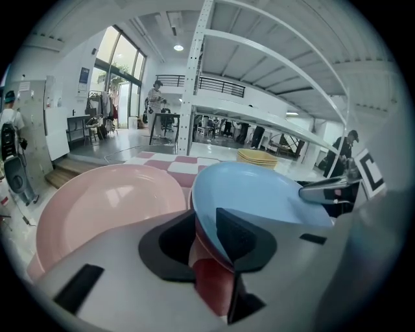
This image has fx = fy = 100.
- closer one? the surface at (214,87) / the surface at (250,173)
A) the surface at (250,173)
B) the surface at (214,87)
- A)
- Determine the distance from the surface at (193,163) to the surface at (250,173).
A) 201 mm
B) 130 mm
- A)
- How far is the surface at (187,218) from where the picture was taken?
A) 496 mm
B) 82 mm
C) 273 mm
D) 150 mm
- B)
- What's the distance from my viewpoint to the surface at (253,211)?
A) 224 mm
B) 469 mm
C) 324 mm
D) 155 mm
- D)
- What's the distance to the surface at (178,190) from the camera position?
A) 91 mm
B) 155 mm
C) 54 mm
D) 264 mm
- B)
